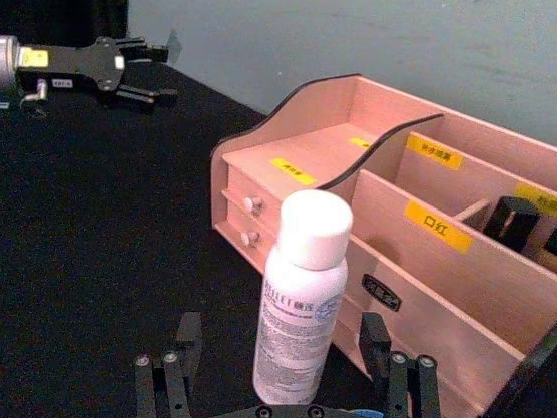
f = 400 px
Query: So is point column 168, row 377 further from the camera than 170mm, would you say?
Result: No
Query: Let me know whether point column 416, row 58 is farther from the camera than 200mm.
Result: Yes
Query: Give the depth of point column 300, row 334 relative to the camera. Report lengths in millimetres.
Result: Its depth is about 211mm.
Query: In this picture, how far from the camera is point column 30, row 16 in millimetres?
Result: It's roughly 810mm from the lens.
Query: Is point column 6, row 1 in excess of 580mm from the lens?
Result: Yes
